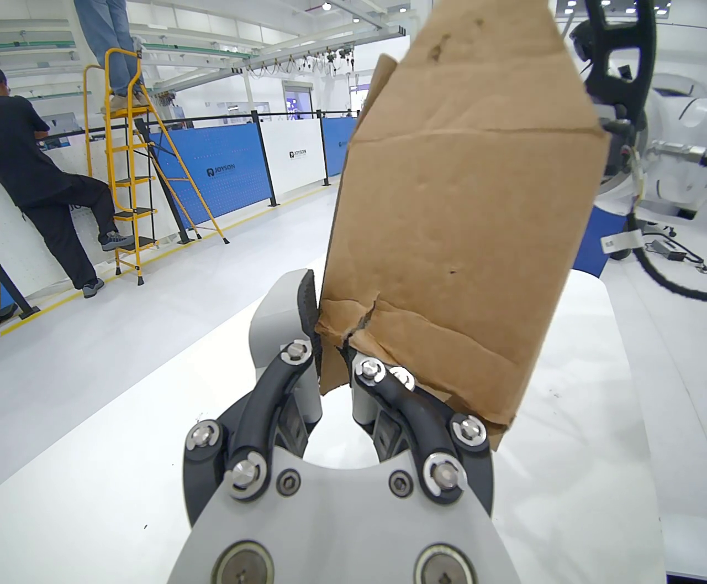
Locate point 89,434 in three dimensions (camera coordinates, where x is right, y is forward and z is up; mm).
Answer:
(-313, 301, -166)

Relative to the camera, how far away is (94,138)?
196.0 centimetres

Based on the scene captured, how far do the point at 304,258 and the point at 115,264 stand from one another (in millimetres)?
1762

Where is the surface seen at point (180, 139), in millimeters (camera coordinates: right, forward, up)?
(-1620, 2520, 1575)

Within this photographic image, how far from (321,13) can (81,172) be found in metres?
5.804

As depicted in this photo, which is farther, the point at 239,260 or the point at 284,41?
the point at 284,41

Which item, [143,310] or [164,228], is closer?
[143,310]

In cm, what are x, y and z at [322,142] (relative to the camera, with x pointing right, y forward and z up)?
(-35.6, 428.2, 256.7)

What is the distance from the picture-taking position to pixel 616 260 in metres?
1.956

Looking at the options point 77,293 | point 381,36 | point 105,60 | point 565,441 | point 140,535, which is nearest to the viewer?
point 140,535

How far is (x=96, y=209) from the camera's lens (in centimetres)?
194.4

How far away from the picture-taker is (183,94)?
4.931 metres

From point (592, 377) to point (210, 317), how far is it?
1.747m

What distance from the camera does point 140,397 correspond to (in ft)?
1.140

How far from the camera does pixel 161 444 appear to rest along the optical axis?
0.293 m

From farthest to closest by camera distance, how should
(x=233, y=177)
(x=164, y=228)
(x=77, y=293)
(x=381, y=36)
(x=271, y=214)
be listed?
(x=381, y=36)
(x=271, y=214)
(x=233, y=177)
(x=164, y=228)
(x=77, y=293)

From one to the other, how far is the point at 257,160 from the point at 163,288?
2172mm

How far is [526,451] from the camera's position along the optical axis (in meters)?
0.261

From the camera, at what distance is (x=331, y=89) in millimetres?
5303

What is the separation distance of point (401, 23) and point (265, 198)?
14.584 feet

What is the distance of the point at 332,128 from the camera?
14.400 ft

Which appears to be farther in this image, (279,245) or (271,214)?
(271,214)

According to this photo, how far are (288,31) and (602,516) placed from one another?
23.757 ft
